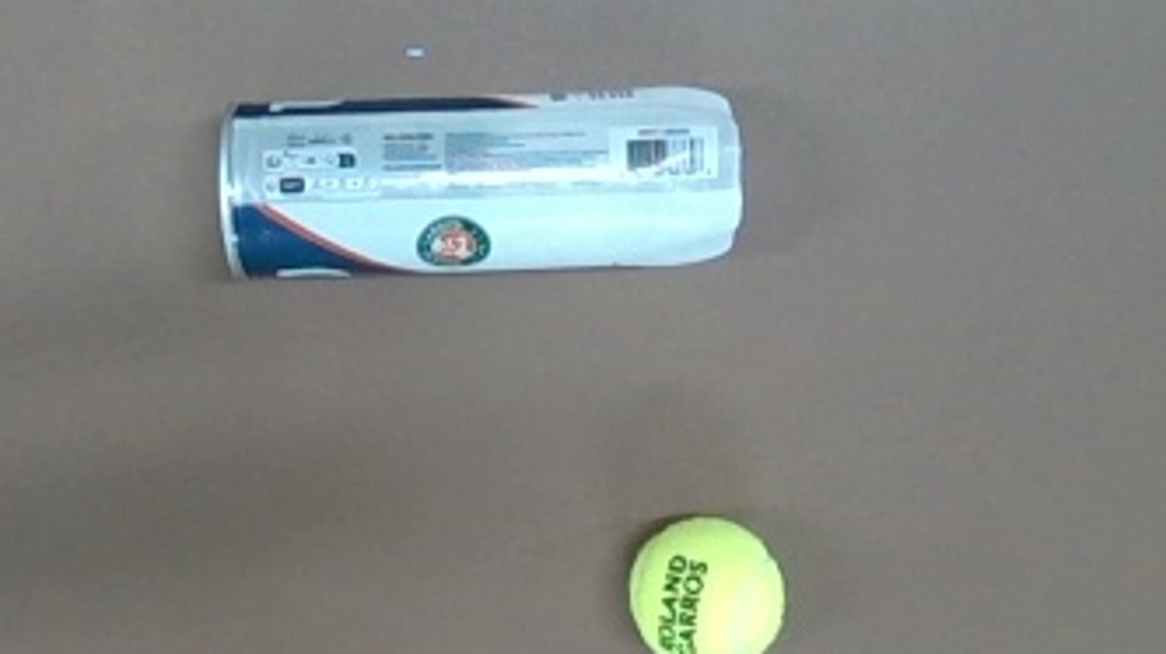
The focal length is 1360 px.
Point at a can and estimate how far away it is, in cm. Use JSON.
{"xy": [477, 187], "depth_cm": 54.1}
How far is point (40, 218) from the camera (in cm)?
61.9
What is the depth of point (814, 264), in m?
0.619
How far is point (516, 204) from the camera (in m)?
0.542
